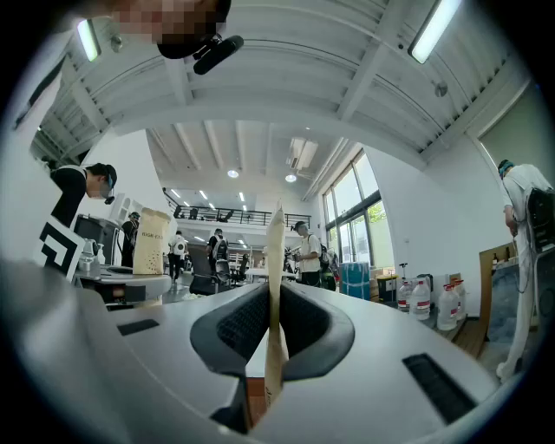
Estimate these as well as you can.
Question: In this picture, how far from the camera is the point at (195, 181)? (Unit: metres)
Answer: 6.8 m or so.

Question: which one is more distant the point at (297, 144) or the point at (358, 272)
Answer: the point at (297, 144)

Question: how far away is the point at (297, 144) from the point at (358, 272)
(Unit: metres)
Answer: Best guess: 4.5 m.

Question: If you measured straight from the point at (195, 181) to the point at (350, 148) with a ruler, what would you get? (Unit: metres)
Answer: I'd say 7.8 m.

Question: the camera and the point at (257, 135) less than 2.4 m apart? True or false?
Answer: False

